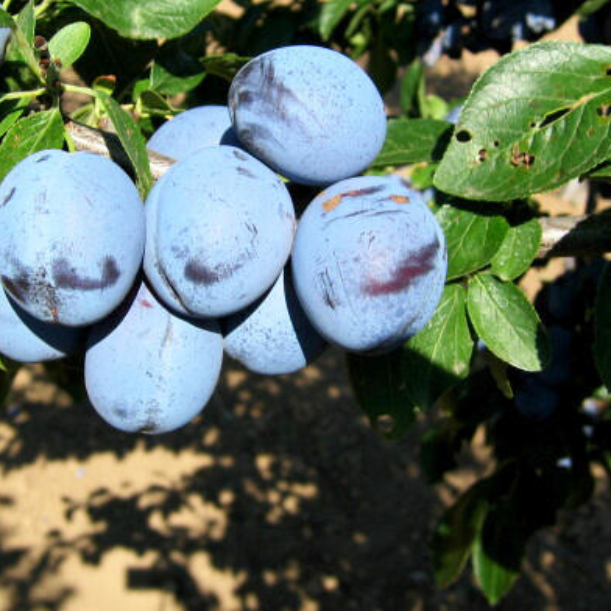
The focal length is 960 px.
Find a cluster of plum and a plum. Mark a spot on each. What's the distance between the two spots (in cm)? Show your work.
Cluster of plum: pixel (167, 243), depth: about 25.1 cm
Plum: pixel (368, 264), depth: about 25.1 cm
Gap in the image plane: about 5.3 cm
Depth gap = 25.1 - 25.1 = 0.0 cm
Total distance = sqrt(gap in the image plane^2 + depth gap^2) = sqrt(5.3^2 + 0.0^2) = 5.3 cm
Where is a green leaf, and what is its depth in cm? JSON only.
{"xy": [560, 117], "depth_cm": 27.6}
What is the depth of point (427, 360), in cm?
30.4
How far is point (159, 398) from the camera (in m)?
0.280
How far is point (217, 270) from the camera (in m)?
0.248
